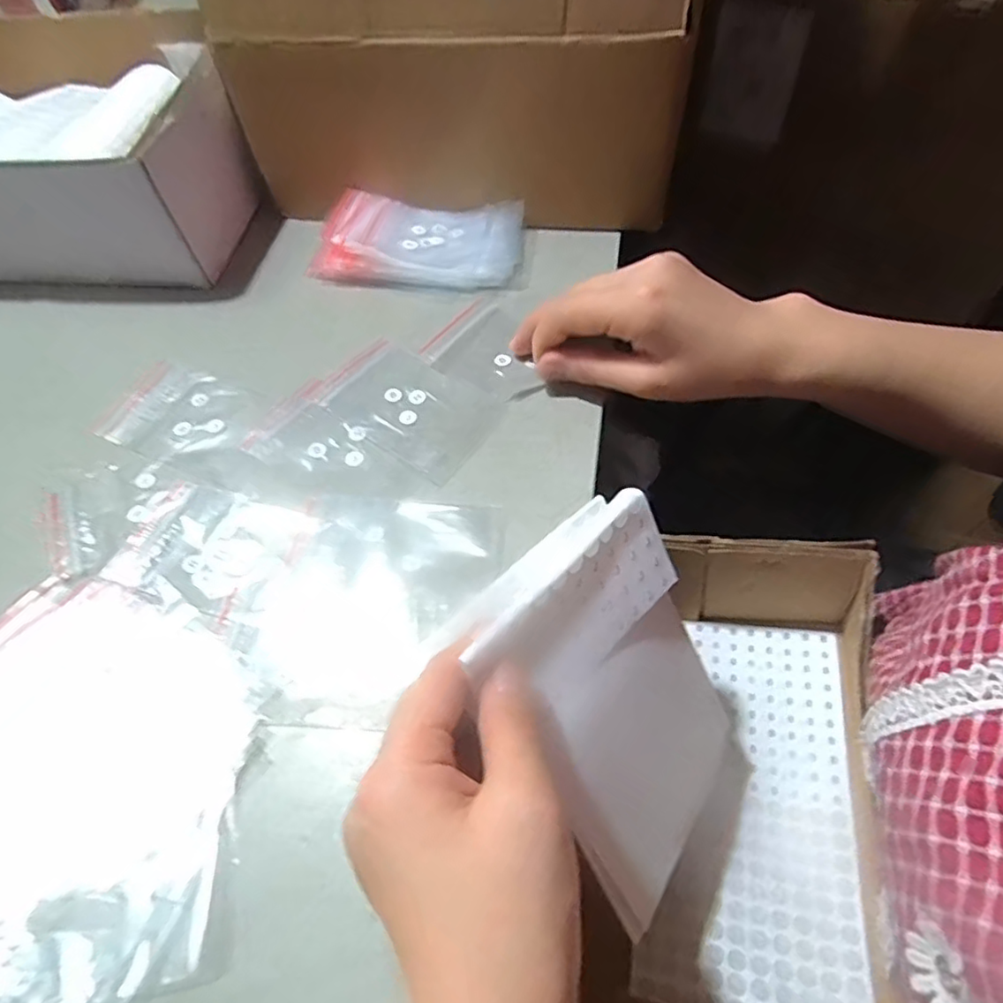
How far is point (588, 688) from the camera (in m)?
0.28
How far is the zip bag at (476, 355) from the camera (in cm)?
40.2
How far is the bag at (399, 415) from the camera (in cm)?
38.3
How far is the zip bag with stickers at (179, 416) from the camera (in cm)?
39.2
